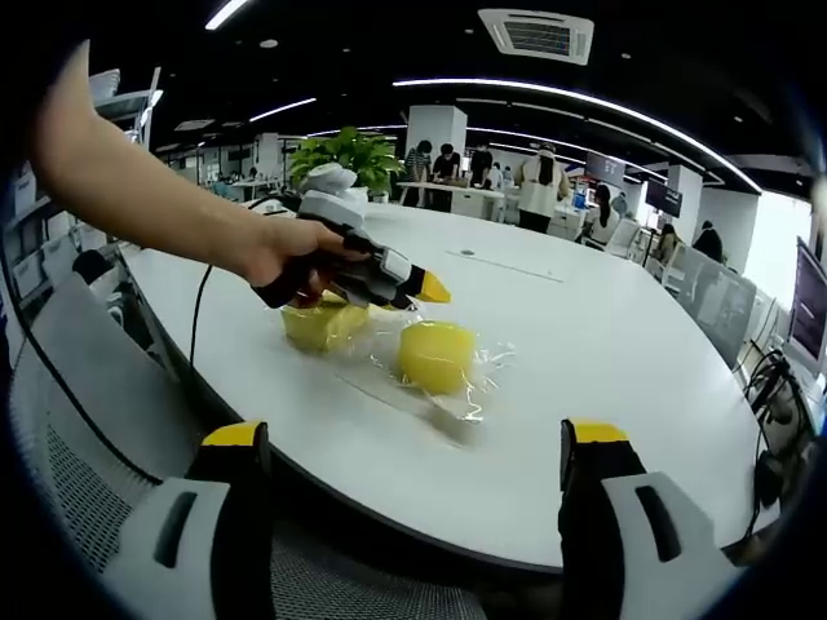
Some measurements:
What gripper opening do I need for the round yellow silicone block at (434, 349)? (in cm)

7.0 centimetres

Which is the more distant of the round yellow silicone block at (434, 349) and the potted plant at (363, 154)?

the potted plant

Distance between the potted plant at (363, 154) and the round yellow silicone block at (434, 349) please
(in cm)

72.0 centimetres

